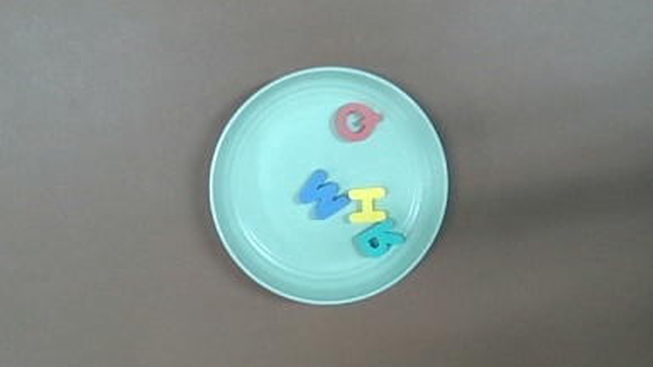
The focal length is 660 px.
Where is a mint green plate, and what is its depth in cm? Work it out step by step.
Location: (279, 137)
Edges: (210, 186), (447, 186)
Size in pixels = 447 − 210 = 237 px
Actual size ≈ 19.8 cm
Depth = focal length × actual size ÷ size in pixels = 660 × 19.8 ÷ 237 = 55.1 cm
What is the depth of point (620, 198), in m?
0.60
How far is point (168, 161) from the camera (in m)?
0.56
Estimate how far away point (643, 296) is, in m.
0.62
